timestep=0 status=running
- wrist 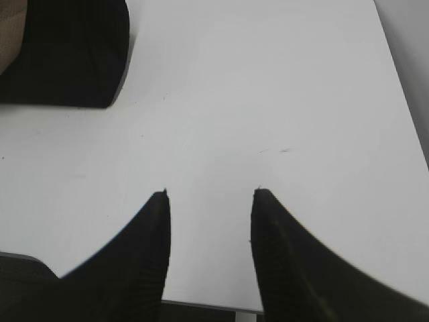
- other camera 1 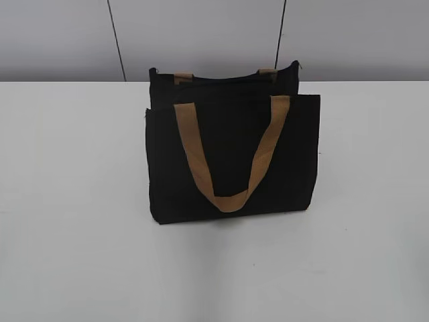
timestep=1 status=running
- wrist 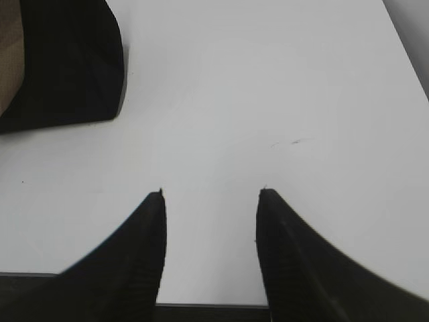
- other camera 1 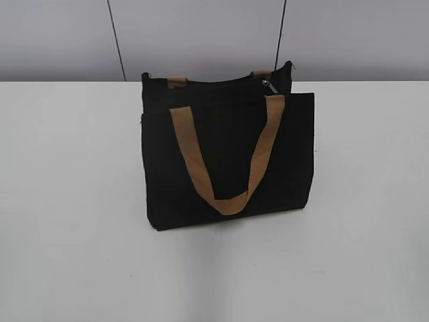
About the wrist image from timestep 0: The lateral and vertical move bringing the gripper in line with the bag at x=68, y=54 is 14.8 cm left and 1.9 cm up.
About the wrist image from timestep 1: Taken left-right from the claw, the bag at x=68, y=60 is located 14.5 cm left.
